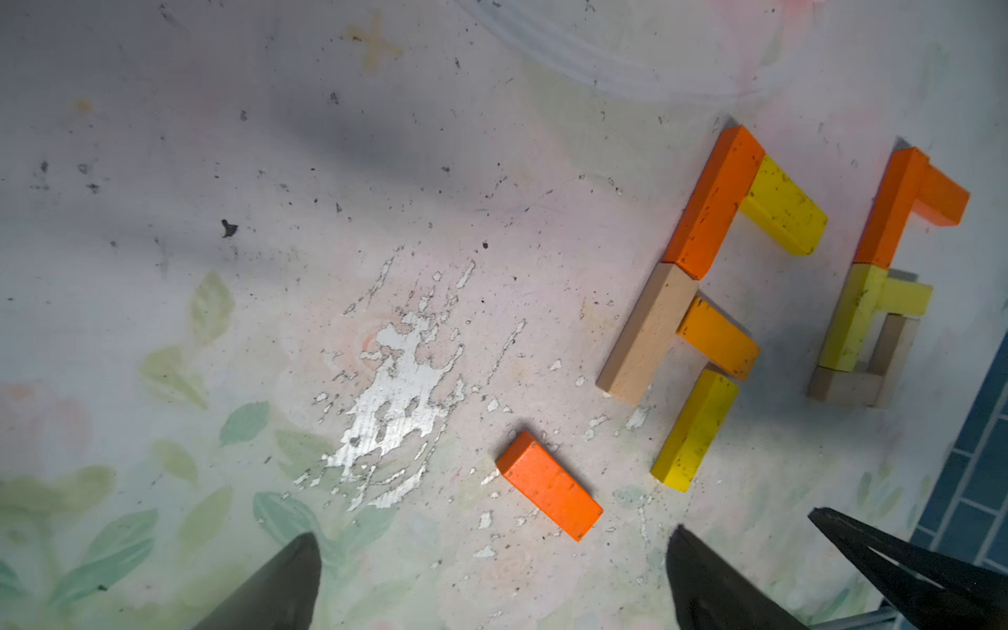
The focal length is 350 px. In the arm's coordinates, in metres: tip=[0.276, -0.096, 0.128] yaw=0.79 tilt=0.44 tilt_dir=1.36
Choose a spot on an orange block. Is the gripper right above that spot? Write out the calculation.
Orange block: at (526, 464)
Going straight down, the gripper lands at: (418, 385)
Gap right in the image ≈ 0.062 m
Gap up in the image ≈ -0.053 m
Image right, in the arm's axes = (cos(yaw), sin(yaw)) = (cos(0.79), sin(0.79)) = (0.704, 0.710)
Image up, in the arm's axes = (-sin(yaw), cos(yaw)) = (-0.710, 0.704)
Move = gap right × image right + gap up × image up = 0.062 × (0.704, 0.710) + (-0.053) × (-0.710, 0.704) = (0.081, 0.007) m
Goal = tip + move = (0.276, -0.096) + (0.081, 0.007) = (0.357, -0.089) m
Length of the move = √(0.081² + 0.007²) = 0.081 m
Lined up (within 0.02 m)? 0.081 ≥ 0.02, so no
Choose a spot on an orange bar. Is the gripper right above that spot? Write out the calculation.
Orange bar: at (709, 331)
Going straight down, the gripper lands at: (418, 385)
Gap right in the image ≈ 0.203 m
Gap up in the image ≈ 0.015 m
Image right, in the arm's axes = (cos(yaw), sin(yaw)) = (cos(0.79), sin(0.79)) = (0.704, 0.710)
Image up, in the arm's axes = (-sin(yaw), cos(yaw)) = (-0.710, 0.704)
Move = gap right × image right + gap up × image up = 0.203 × (0.704, 0.710) + 0.015 × (-0.710, 0.704) = (0.132, 0.155) m
Goal = tip + move = (0.276, -0.096) + (0.132, 0.155) = (0.408, 0.059) m
Length of the move = √(0.132² + 0.155²) = 0.204 m
Lined up (within 0.02 m)? 0.204 ≥ 0.02, so no
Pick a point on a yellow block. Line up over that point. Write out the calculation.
Yellow block: at (712, 397)
Going straight down, the gripper lands at: (418, 385)
Gap right in the image ≈ 0.216 m
Gap up in the image ≈ -0.034 m
Image right, in the arm's axes = (cos(yaw), sin(yaw)) = (cos(0.79), sin(0.79)) = (0.704, 0.710)
Image up, in the arm's axes = (-sin(yaw), cos(yaw)) = (-0.710, 0.704)
Move = gap right × image right + gap up × image up = 0.216 × (0.704, 0.710) + (-0.034) × (-0.710, 0.704) = (0.176, 0.129) m
Goal = tip + move = (0.276, -0.096) + (0.176, 0.129) = (0.452, 0.033) m
Length of the move = √(0.176² + 0.129²) = 0.218 m
Lined up before the move (within 0.02 m)? 0.218 ≥ 0.02, so no
